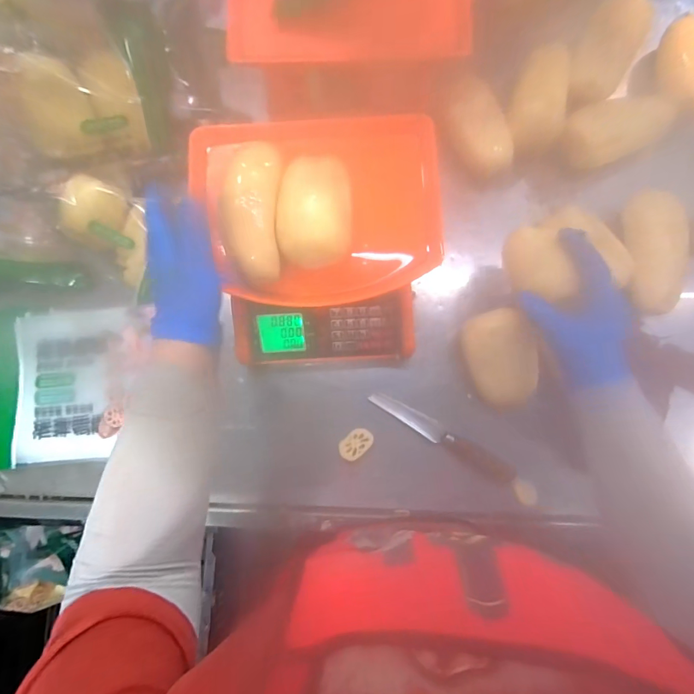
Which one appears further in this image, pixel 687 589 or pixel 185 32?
pixel 185 32

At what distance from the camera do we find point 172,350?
1.064ft

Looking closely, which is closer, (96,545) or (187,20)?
(96,545)

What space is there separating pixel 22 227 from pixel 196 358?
35.4 cm

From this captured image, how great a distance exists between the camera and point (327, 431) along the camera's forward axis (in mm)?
533

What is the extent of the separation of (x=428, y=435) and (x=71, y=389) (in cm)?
49.7

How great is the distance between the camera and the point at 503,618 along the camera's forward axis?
215 mm

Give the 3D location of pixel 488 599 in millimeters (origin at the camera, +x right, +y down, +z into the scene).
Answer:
(84, 150, 227)

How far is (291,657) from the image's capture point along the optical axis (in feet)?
0.678

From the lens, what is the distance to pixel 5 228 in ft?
1.564

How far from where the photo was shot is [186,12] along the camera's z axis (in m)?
0.480

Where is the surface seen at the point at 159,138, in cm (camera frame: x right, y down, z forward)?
(-25.6, -28.4, 52.3)

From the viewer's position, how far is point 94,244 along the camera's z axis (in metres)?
0.493

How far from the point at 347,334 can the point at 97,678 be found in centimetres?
37.8

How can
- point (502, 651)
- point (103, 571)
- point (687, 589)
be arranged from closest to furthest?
point (502, 651) < point (103, 571) < point (687, 589)

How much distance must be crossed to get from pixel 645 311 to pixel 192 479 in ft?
1.953

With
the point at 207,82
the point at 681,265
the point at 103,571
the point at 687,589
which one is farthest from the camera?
the point at 207,82

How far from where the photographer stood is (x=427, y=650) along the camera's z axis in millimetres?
203

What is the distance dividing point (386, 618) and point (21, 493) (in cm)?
55.7

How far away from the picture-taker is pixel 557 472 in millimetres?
522

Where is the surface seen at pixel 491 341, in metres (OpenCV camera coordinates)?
(0.180, -0.006, 0.478)

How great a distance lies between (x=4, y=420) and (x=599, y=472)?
2.573 ft

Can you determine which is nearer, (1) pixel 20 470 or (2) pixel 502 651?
(2) pixel 502 651
